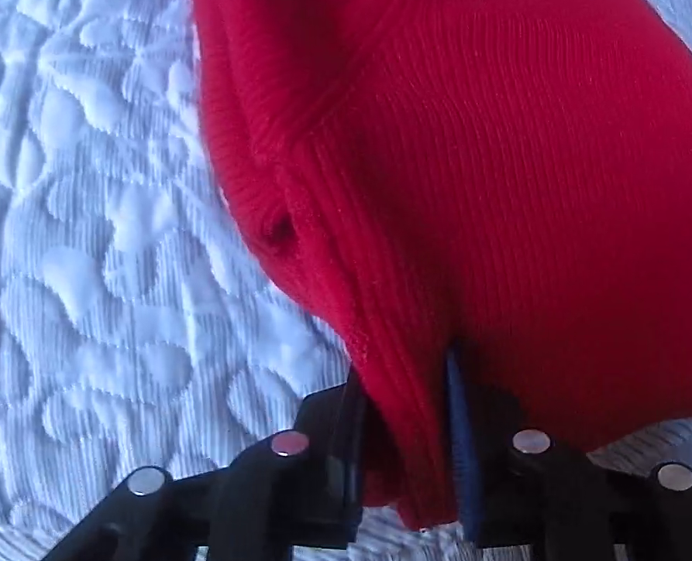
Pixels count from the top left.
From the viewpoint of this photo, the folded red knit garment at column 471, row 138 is 0.143 m away.
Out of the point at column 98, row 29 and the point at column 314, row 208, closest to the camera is the point at column 314, row 208.
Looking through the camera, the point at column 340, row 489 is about 0.075 m away.
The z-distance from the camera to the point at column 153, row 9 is 0.153 m.
